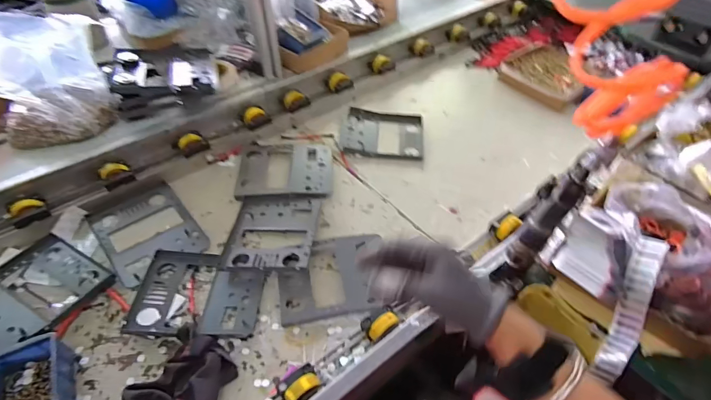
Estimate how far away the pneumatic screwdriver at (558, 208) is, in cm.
54.6
